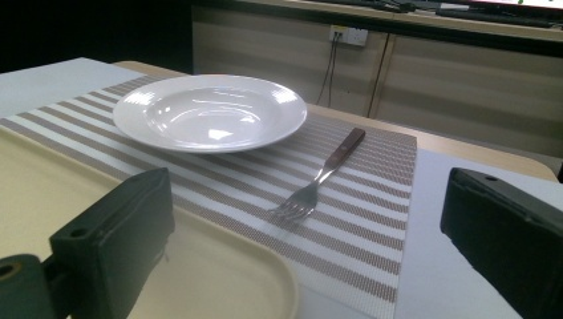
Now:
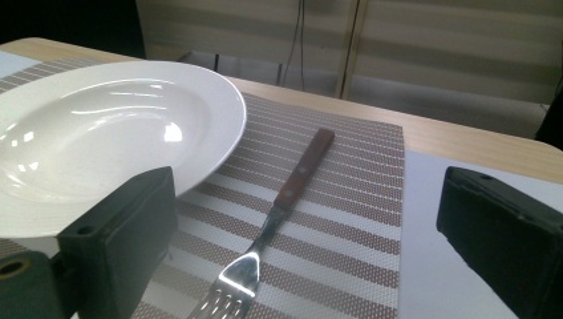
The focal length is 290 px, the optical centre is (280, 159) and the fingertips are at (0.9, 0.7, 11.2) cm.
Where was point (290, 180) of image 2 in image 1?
[335, 153]
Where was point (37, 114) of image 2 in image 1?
[173, 97]
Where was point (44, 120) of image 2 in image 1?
[174, 101]
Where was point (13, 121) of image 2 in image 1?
[160, 97]
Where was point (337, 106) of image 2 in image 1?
[365, 121]
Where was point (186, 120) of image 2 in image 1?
[264, 114]
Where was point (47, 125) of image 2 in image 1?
[175, 105]
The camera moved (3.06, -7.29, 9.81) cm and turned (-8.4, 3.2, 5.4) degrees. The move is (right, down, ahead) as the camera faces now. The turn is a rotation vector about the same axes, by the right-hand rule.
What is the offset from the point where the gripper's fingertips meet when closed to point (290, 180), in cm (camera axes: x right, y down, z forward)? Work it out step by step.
In image 1: (335, 153)
Lens distortion: small
With the camera's turn undone = (335, 153) rotated by (8.4, -3.2, -5.4) degrees = (316, 106)
Shift in y = 106 - 180 = -74 px
Pixels from centre = 106 - 159 = -53 px
Depth = (focal length × move down - pixels from centre × move ahead) / shift = (290 × (-7.29) - (-53) × 9.81) / (-74) = (-2114.1 - (-519.93)) / (-74) = -1594.17 / (-74) = 21.5 cm
Right of the camera = (x - centre x) × depth / focal length = (290 - 280) × 21.5 / 290 = 0.7 cm
Down from the camera = (y - centre y) × depth / focal length = (180 - 159) × 21.5 / 290 = 1.6 cm
Offset = (right, down, depth) - fingertips = (0.7, 1.6, 21.5) - (0.9, 0.7, 11.2) = (-0.2, 0.9, 10.3) cm
If I closed now, would that point be between the fingertips? no
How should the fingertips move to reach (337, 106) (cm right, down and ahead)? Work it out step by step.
In image 1: (365, 121)
Lens distortion: small
With the camera's turn undone = (365, 121) rotated by (8.4, -3.2, -5.4) degrees = (344, 70)
Shift in y = 70 - 106 = -36 px
Pixels from centre = 70 - 159 = -89 px
Depth = (focal length × move down - pixels from centre × move ahead) / shift = (290 × (-7.29) - (-89) × 9.81) / (-36) = (-2114.1 - (-873.09)) / (-36) = -1241.01 / (-36) = 34.5 cm
Right of the camera = (x - centre x) × depth / focal length = (337 - 280) × 34.5 / 290 = 6.8 cm
Down from the camera = (y - centre y) × depth / focal length = (106 - 159) × 34.5 / 290 = -6.3 cm
Offset = (right, down, depth) - fingertips = (6.8, -6.3, 34.5) - (0.9, 0.7, 11.2) = (5.9, -7.0, 23.3) cm
If I closed now, would that point be between the fingertips? no
